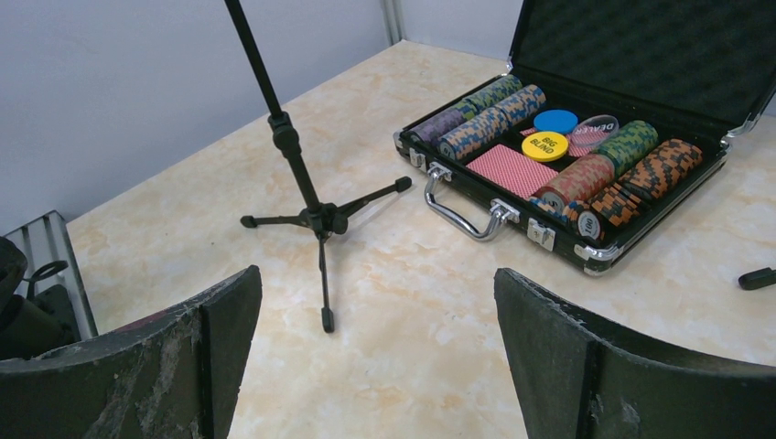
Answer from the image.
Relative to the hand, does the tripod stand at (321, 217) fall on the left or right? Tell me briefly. The answer is left.
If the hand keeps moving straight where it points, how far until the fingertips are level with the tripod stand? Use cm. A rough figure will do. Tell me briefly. 19 centimeters ahead.
